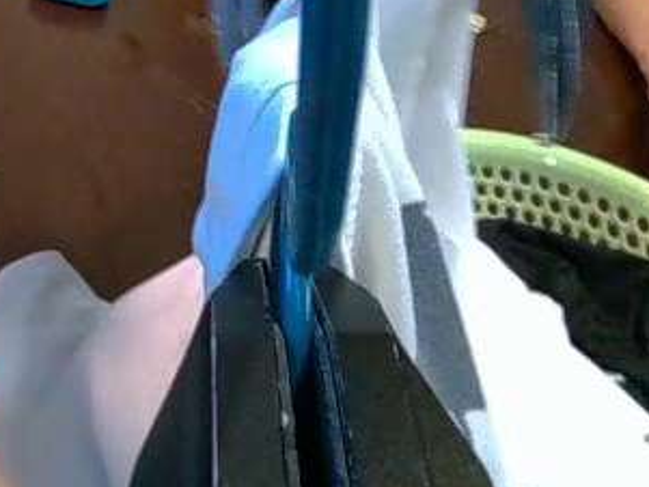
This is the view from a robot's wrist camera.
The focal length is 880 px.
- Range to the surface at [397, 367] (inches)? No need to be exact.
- Roughly 3 inches.
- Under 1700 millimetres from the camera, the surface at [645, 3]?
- yes
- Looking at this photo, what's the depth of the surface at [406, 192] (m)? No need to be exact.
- The surface at [406, 192] sits about 0.14 metres away.
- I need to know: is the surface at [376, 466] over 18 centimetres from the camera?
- no
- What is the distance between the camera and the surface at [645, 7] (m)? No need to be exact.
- The camera is 0.87 metres from the surface at [645, 7].
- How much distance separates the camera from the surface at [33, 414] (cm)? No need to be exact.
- That's 40 centimetres.
